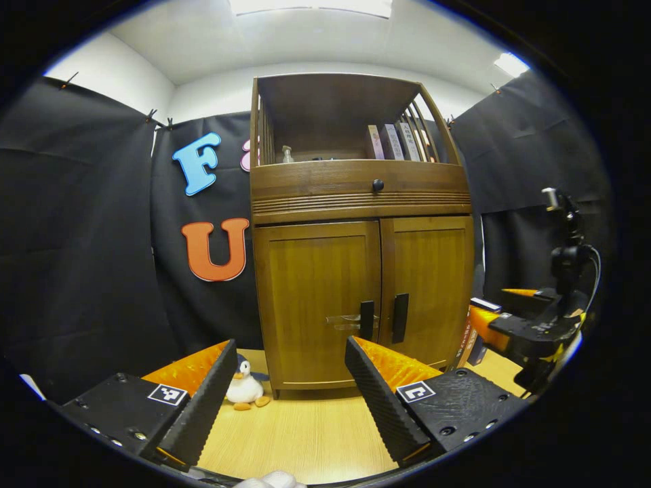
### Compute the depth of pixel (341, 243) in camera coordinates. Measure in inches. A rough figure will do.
17 inches

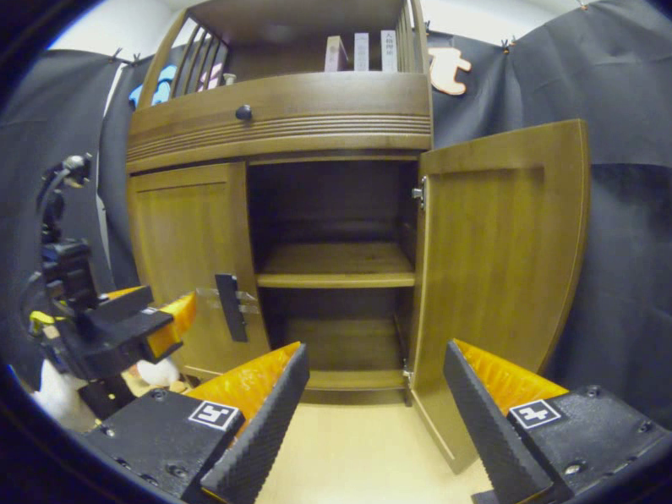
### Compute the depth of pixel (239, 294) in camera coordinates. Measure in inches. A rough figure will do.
18 inches

